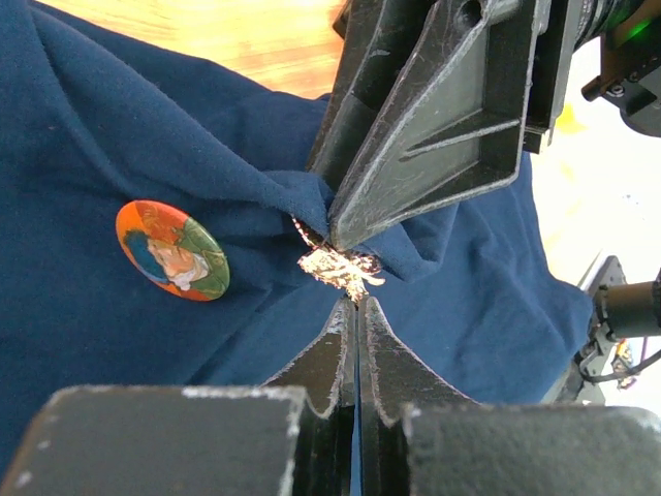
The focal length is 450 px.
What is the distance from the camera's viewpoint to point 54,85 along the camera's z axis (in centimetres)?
14.9

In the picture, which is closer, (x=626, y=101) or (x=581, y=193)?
(x=626, y=101)

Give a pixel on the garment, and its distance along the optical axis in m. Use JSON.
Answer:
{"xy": [40, 310], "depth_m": 0.176}

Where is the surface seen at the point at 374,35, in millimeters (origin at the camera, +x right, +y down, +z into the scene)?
(15, -72, 150)

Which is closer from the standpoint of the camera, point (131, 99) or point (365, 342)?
point (365, 342)

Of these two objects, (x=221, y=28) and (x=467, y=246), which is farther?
(x=467, y=246)

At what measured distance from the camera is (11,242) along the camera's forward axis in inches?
6.76

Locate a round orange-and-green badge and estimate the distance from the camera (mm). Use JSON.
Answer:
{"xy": [171, 250], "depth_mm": 170}

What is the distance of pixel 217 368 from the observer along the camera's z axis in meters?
0.210

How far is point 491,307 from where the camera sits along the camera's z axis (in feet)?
1.151

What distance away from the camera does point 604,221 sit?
58.9 cm

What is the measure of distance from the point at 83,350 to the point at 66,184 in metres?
0.065

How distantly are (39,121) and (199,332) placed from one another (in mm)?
98

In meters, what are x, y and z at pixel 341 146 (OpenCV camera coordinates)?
(0.004, -0.036, 0.157)

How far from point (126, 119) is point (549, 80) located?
14.9cm

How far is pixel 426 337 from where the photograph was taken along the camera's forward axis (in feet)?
1.030

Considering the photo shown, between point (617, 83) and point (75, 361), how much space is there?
270 mm

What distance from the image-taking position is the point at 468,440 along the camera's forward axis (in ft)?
0.104

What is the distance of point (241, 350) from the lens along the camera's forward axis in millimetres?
222

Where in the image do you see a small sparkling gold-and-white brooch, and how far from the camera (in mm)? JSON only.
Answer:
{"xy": [339, 265], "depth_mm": 145}
